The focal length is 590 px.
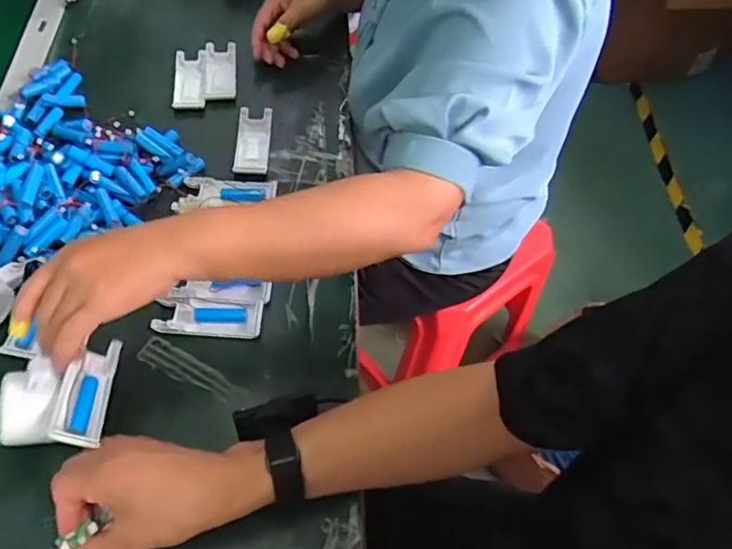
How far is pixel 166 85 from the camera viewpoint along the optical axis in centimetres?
74.3

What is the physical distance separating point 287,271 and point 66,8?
648 mm

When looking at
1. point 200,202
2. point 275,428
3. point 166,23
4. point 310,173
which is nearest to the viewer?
point 275,428

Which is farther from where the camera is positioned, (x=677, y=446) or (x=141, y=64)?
(x=141, y=64)

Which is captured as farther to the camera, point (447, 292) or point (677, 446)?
point (447, 292)

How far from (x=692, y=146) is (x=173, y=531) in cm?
196.9

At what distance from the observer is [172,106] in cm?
73.8

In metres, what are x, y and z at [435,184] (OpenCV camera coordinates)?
(0.056, -0.073, 0.489)

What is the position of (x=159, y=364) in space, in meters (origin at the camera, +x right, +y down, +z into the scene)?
(-0.198, 0.087, 0.553)

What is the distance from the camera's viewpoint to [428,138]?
1.596 feet

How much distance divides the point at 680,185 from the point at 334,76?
1509mm

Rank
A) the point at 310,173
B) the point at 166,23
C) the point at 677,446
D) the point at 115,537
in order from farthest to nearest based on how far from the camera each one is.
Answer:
the point at 166,23
the point at 310,173
the point at 115,537
the point at 677,446

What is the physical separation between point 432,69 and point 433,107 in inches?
1.47

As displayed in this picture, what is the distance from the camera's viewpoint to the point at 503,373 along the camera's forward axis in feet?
1.468

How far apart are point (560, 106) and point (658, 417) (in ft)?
1.303

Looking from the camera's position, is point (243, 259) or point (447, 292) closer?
point (243, 259)

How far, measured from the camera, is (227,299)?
58.6cm

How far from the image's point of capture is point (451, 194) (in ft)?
1.646

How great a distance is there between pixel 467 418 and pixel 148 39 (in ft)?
2.219

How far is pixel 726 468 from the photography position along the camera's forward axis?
29.9 cm

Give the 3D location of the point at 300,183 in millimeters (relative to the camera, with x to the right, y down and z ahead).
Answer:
(-77, -107, 689)

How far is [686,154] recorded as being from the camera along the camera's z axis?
1.908 metres

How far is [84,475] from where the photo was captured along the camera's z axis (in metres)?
0.412
